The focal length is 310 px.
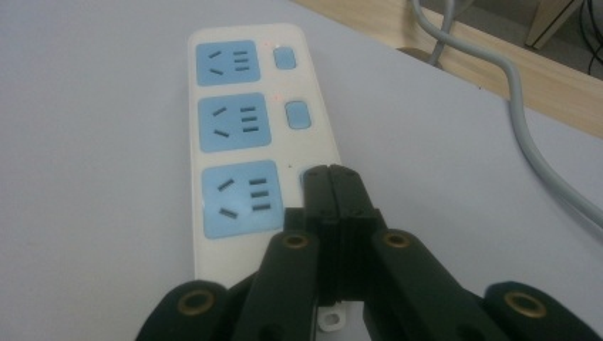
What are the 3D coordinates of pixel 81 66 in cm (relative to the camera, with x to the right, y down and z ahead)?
(-14.7, -7.0, 20.5)

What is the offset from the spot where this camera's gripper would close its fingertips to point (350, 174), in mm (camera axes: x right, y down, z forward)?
(10, -5, 3)

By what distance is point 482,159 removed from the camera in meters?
0.193

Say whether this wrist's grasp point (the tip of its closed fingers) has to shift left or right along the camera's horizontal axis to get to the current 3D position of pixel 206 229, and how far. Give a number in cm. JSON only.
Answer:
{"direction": "left", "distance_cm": 4.8}

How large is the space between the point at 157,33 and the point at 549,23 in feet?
4.895

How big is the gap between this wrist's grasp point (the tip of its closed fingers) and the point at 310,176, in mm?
7

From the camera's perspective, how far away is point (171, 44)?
0.722 feet

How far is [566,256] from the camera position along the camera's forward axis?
0.548ft

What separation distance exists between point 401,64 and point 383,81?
0.024m

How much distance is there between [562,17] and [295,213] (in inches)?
60.18

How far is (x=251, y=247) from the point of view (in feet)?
0.417

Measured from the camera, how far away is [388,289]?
6.2cm

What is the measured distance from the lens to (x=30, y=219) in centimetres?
15.6

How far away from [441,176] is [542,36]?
4.725 ft

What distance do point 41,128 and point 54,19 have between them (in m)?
0.100

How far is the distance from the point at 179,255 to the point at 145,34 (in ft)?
0.545

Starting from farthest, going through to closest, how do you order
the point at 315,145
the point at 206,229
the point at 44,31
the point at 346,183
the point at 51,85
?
the point at 44,31 → the point at 51,85 → the point at 315,145 → the point at 206,229 → the point at 346,183

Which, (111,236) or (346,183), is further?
(111,236)

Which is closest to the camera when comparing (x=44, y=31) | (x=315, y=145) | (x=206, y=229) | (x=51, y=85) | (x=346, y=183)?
(x=346, y=183)

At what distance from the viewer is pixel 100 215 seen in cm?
15.9

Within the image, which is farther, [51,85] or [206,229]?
[51,85]

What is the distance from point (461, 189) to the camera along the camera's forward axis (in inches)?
7.15

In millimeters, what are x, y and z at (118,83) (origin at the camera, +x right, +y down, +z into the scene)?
(-119, -57, 201)

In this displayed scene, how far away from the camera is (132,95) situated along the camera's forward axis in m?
0.197

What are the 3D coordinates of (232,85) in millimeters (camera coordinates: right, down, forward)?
(-37, -46, 167)

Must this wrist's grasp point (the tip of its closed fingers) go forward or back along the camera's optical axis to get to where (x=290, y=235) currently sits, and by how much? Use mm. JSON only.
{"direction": "back", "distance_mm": 36}

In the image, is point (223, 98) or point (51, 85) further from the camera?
point (51, 85)
